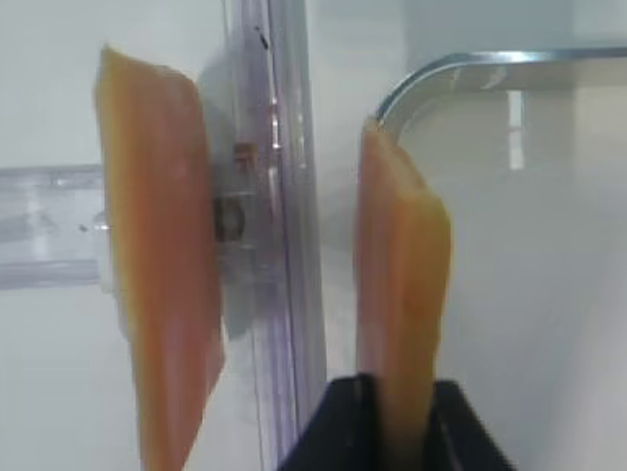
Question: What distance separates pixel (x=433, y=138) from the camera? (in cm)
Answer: 23.8 centimetres

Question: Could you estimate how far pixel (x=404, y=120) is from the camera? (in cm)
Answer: 23.6 centimetres

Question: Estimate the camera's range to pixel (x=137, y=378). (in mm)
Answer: 151 millimetres

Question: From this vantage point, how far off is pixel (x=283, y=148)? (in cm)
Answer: 23.6 centimetres

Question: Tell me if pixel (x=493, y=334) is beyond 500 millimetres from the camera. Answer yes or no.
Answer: no

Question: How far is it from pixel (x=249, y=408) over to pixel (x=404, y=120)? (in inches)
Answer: 4.0 inches

